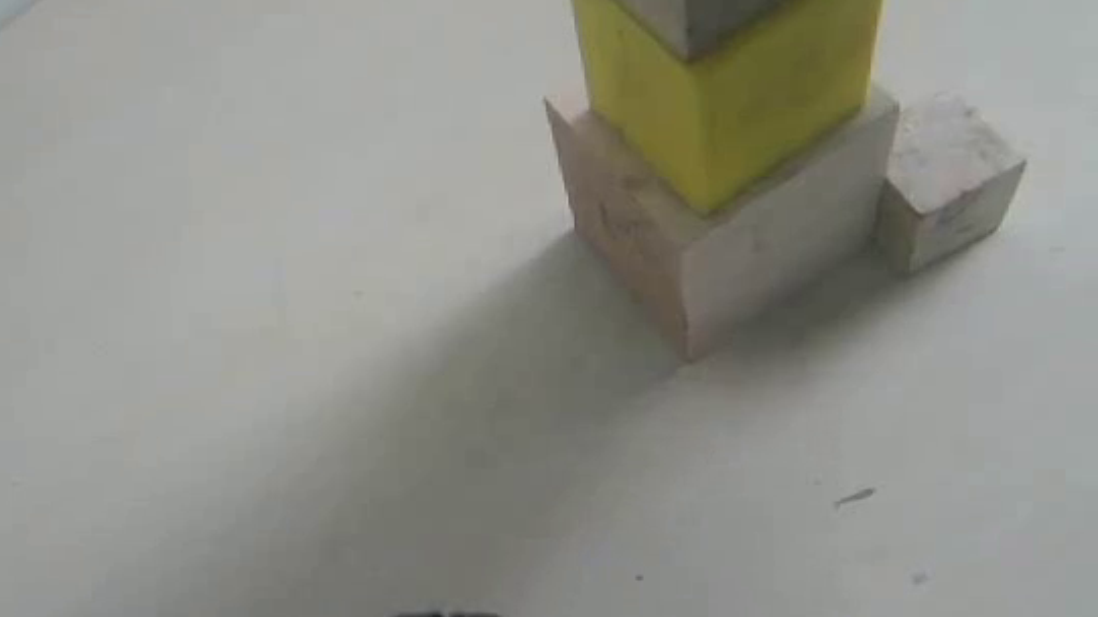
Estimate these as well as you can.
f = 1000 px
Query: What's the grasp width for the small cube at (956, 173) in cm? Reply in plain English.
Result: Approximately 4.3 cm.
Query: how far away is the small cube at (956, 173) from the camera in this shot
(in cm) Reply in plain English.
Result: 33.4 cm.
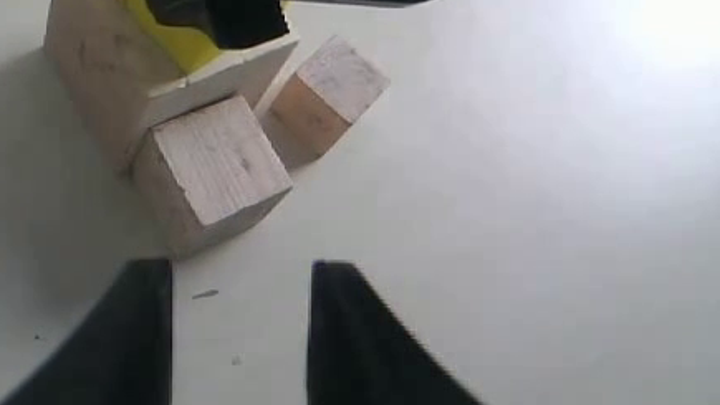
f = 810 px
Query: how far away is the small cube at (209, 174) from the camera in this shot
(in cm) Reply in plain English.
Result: 35.6 cm.
